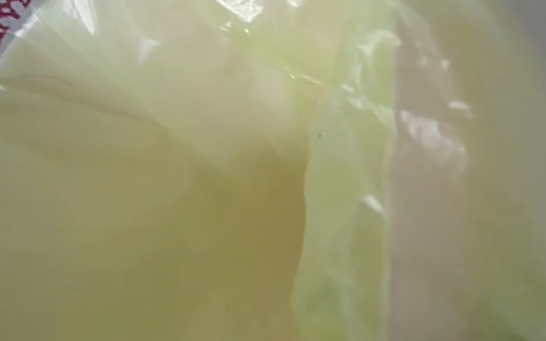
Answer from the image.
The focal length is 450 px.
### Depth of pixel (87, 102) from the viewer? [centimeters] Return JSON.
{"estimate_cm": 24}

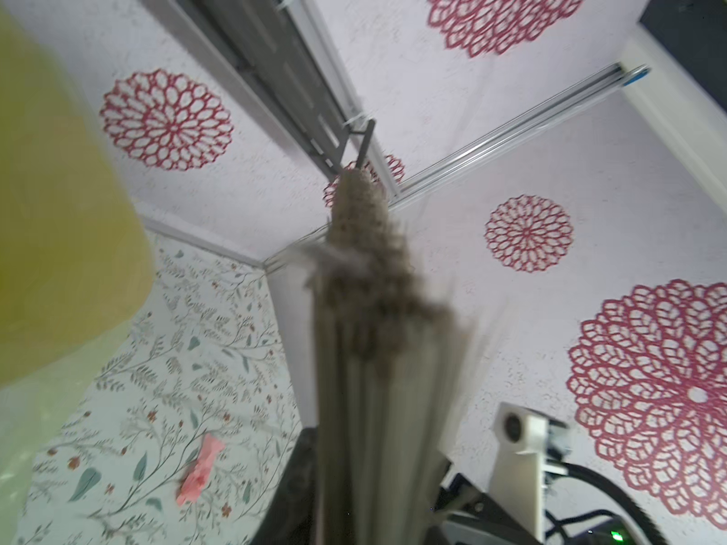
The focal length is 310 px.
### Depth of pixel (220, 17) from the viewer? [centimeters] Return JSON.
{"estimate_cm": 26}

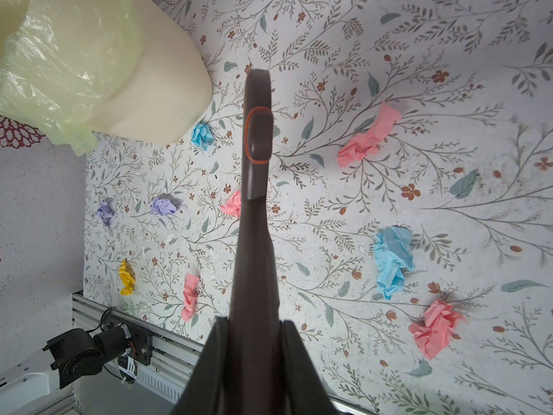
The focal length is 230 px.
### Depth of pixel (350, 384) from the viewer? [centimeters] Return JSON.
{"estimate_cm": 32}

